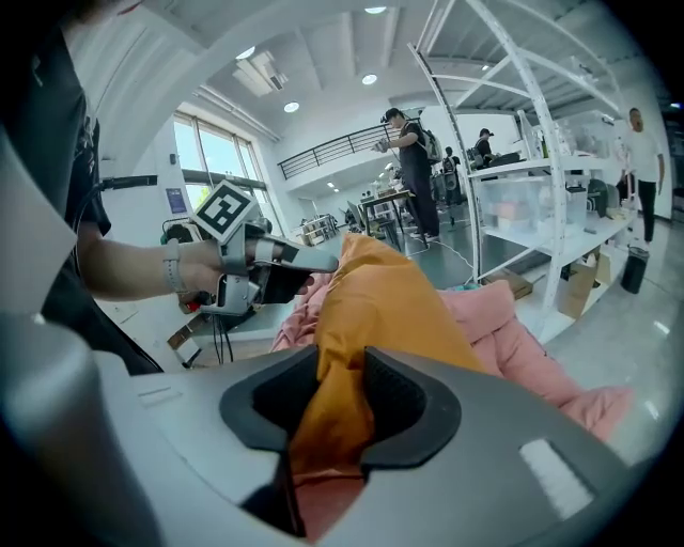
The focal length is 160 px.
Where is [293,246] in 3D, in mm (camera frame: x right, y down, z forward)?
(-58, -26, 188)

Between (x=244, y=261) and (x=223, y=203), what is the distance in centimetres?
7.5

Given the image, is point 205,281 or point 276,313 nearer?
point 205,281

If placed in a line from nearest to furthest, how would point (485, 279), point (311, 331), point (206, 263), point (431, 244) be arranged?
point (206, 263) → point (311, 331) → point (485, 279) → point (431, 244)

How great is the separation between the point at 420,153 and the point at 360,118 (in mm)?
4931

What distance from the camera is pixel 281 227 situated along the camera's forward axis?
536.3 centimetres

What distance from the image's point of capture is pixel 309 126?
467.0cm

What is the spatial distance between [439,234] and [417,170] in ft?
3.348

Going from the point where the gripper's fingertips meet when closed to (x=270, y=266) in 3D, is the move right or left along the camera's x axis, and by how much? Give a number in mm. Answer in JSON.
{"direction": "left", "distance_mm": 84}

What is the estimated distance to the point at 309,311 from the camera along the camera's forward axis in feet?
0.968

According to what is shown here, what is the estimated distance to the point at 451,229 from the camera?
220.8cm

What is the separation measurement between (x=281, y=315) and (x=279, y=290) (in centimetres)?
149.3

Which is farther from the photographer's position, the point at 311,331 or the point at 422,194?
the point at 422,194

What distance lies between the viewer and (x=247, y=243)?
17.2 cm

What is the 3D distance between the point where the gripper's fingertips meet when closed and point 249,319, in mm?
1911

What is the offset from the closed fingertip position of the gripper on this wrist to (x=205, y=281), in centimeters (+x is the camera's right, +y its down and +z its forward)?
(-16.7, -3.6, 6.4)

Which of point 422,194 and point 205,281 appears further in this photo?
point 422,194

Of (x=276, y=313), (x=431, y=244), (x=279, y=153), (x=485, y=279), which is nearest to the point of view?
(x=485, y=279)

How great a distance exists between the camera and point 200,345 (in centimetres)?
162.7

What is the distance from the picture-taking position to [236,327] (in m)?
1.538

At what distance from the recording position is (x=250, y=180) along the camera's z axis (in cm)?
413.4

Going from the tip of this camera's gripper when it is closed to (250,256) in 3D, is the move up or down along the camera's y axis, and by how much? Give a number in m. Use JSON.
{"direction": "up", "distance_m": 0.066}

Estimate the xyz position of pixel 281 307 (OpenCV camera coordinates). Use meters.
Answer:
(-0.676, 0.441, 1.725)

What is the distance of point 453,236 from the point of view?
1.918 m

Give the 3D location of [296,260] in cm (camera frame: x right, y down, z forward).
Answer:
(-5.4, -0.9, 18.8)

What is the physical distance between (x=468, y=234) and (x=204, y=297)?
347.8 cm

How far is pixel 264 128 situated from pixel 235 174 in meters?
2.247
